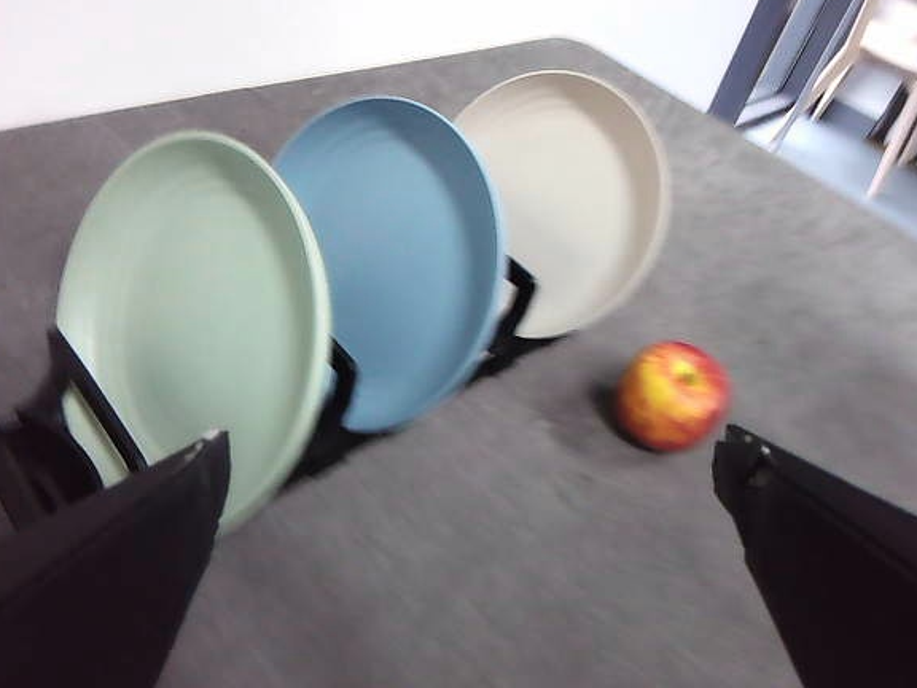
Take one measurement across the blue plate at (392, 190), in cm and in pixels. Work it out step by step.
Physical span ≈ 19.0 cm
Edges: (363, 100), (444, 395)
Apparent span = √((444 − 363)² + (395 − 100)²) = 306 px
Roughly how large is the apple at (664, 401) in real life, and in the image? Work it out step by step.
Physical span ≈ 7.7 cm
Edges: (631, 435), (710, 357)
Apparent span = √((710 − 631)² + (435 − 357)²) = 111 px
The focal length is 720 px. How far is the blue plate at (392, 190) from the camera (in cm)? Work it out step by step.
Distance from the camera = focal length × physical span / apparent span = 720 × 19.0 / 306 = 44.7 cm
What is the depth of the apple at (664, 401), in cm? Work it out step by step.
Distance from the camera = focal length × physical span / apparent span = 720 × 7.7 / 111 = 49.9 cm
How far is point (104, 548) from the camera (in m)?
0.09
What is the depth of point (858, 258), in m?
0.77
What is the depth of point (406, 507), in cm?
43.3
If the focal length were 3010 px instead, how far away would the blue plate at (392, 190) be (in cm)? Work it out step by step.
Distance from the camera = focal length × physical span / apparent span = 3010 × 19.0 / 306 = 186.9 cm
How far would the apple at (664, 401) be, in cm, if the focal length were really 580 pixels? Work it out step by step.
Distance from the camera = focal length × physical span / apparent span = 580 × 7.7 / 111 = 40.2 cm
